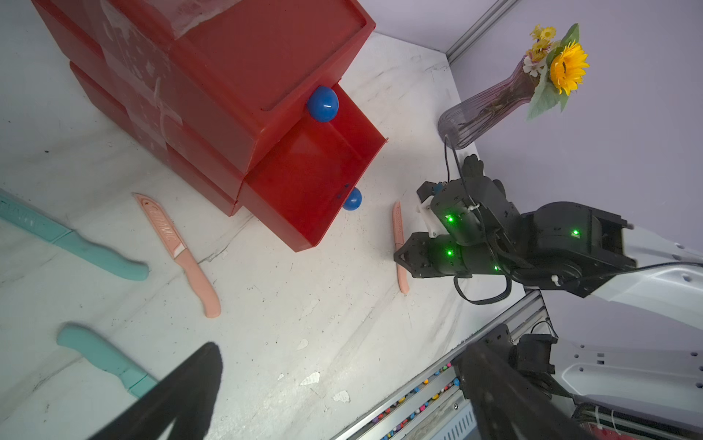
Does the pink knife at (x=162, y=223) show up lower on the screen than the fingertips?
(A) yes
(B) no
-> (B)
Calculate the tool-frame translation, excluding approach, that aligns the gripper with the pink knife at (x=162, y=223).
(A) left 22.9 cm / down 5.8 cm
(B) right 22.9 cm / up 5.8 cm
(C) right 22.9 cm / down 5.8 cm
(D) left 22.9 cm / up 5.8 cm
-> (A)
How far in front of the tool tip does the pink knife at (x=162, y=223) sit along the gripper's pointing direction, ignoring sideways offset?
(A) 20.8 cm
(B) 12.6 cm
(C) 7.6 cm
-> (A)
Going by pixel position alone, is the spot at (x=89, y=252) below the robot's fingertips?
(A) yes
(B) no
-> (B)
